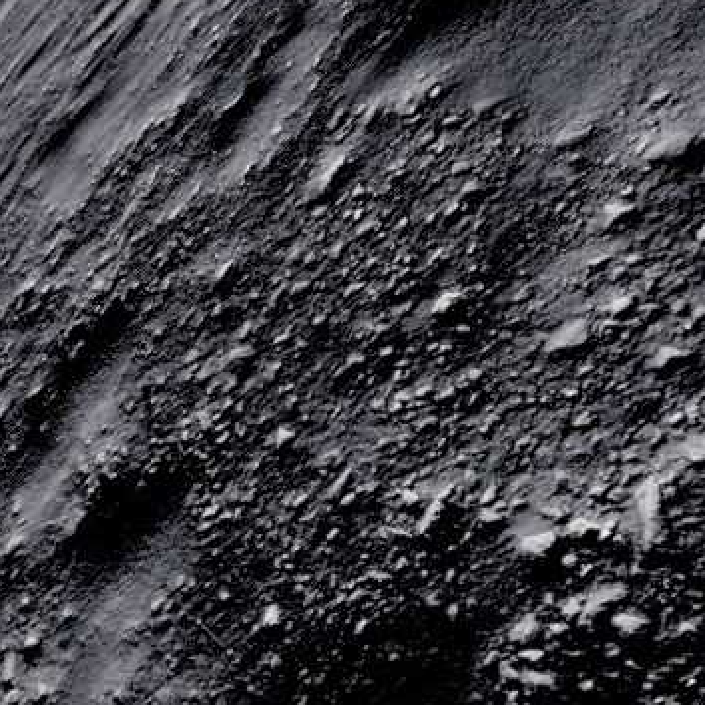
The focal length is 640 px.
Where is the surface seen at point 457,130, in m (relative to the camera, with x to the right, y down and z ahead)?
(0.31, -0.70, 2.06)

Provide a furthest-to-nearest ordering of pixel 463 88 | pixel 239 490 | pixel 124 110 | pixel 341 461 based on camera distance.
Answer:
pixel 124 110 > pixel 463 88 > pixel 239 490 > pixel 341 461

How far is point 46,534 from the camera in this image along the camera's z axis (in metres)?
2.49

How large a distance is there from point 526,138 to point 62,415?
227cm

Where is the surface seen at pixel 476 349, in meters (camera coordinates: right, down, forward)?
(0.30, -0.01, 1.66)

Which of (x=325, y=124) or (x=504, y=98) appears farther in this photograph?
(x=325, y=124)

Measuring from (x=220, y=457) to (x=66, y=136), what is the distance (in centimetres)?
425

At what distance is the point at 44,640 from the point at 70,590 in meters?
0.20

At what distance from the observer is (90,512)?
2368 mm

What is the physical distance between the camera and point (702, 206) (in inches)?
58.2

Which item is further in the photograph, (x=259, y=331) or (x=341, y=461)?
(x=259, y=331)

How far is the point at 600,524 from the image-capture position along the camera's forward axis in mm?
1308

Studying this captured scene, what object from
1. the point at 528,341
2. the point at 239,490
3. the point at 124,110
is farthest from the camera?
the point at 124,110

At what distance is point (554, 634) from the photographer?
127 centimetres

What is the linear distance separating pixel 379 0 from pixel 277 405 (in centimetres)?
185

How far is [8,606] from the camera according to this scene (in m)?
2.43

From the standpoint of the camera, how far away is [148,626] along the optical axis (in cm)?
192

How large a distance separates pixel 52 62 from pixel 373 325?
7.12 metres

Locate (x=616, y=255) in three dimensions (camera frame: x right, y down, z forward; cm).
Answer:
(59, -22, 155)

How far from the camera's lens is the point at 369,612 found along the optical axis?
151cm

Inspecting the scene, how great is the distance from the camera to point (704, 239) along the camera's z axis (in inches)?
56.8

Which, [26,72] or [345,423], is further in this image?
[26,72]

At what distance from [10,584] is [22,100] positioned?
6668 mm
